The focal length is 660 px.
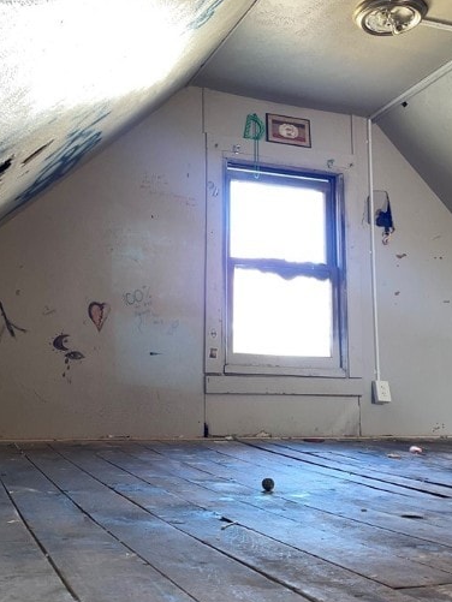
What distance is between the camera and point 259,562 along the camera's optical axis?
135 centimetres

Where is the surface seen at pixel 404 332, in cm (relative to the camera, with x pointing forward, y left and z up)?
(479, -129, -22)

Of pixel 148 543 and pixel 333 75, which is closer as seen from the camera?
pixel 148 543

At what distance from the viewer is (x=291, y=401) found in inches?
173

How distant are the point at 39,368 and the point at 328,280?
6.78 ft

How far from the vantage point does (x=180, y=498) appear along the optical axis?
206cm

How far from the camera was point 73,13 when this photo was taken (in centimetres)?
127

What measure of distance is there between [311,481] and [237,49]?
2629 millimetres

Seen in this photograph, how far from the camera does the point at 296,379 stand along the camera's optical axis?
174 inches

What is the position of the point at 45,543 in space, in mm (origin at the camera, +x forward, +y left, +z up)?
(1455, 393, -526)

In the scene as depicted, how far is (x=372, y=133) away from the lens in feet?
16.0

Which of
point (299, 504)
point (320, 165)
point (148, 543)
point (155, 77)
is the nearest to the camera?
point (148, 543)

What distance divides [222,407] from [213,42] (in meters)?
2.19

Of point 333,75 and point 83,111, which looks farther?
point 333,75

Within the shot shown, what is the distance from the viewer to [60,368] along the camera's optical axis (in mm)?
3902

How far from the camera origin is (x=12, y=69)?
4.40ft

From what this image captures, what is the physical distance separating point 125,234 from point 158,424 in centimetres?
120

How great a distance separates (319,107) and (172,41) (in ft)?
8.58

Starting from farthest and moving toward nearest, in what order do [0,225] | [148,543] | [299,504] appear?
[0,225]
[299,504]
[148,543]

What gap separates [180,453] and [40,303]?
1297mm

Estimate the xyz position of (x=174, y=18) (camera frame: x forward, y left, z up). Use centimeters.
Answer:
(196, 15, 85)

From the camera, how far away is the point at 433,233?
496 centimetres

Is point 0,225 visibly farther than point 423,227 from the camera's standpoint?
No
